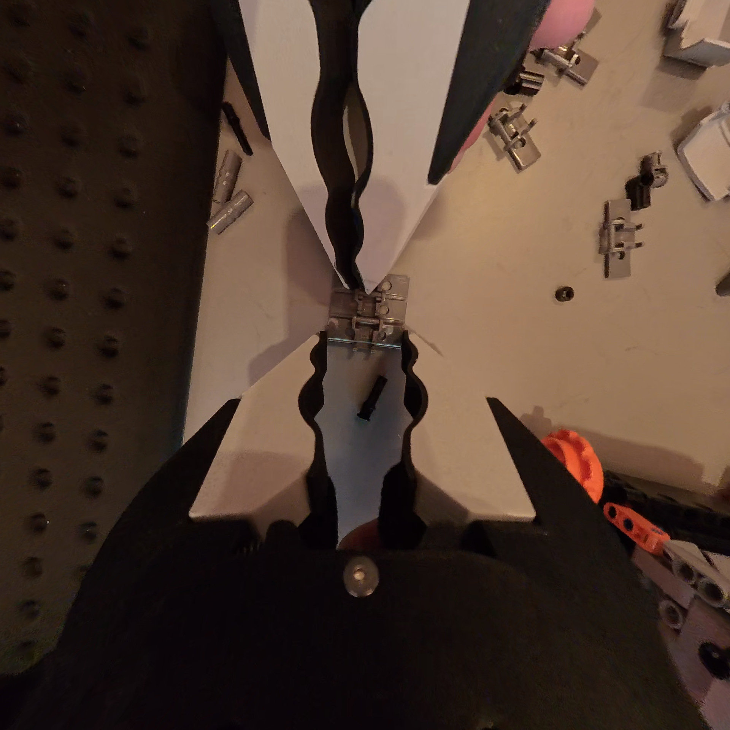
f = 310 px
> how far the surface at (165, 250) from the surface at (277, 488)
Spell it out.
Thirteen centimetres.
> What's the distance to the surface at (165, 250) from the camera position? Spell it out.
Fourteen centimetres.
> How much distance separates the camera from the surface at (663, 43)? Spell it out.
Fifteen centimetres.
> Camera-wise, the surface at (629, 261) or the surface at (277, 488), which is closer?
The surface at (277, 488).
> More than 7 centimetres between the camera and the surface at (322, 250)?
Yes.
> Between the surface at (486, 423) and the surface at (65, 564), what's closest to the camera?
The surface at (486, 423).
> Taking depth into account, what's the distance between the surface at (663, 43) and the surface at (322, 250)? Spell it out.
Nineteen centimetres.
> Work out how far the surface at (486, 423) is from the surface at (629, 261). Spell it out.
Fourteen centimetres.
